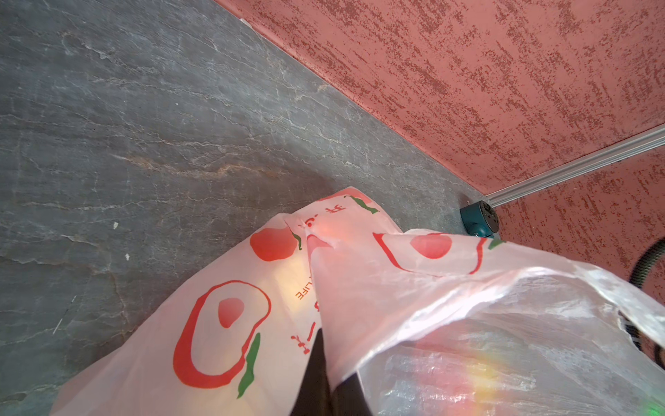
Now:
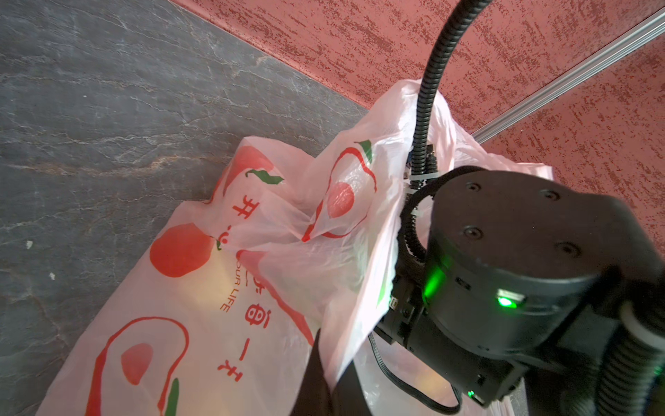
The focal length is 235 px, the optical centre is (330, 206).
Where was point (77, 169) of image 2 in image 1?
[161, 166]
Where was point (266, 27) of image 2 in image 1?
[330, 59]
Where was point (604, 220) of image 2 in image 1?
moved
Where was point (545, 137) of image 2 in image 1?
[602, 201]
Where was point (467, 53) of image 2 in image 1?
[523, 105]
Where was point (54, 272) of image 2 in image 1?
[129, 253]
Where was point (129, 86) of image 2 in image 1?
[212, 99]
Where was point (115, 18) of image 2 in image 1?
[209, 41]
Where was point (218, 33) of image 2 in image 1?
[288, 61]
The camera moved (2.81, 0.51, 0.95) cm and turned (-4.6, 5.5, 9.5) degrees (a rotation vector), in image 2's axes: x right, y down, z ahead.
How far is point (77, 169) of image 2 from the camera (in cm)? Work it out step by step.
Match in image 1: (161, 166)
Lens distortion: small
Without the rotation = (161, 166) rotated by (4.6, -5.5, -9.5) degrees = (115, 176)
Shift in x = 115 − 77 = 38 px
Pixels from centre = 115 − 330 = -215 px
Depth = (focal length × move right − pixels from centre × move ahead) / shift = (235 × 2.81 − (-215) × 0.95) / 38 = (660.35 − (-204.25)) / 38 = 864.6 / 38 = 22.8 cm
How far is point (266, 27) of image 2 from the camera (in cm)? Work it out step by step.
Match in image 1: (330, 59)
Lens distortion: small, but non-square pixels can throw off triangulation
Estimated depth ≈ 43.5 cm
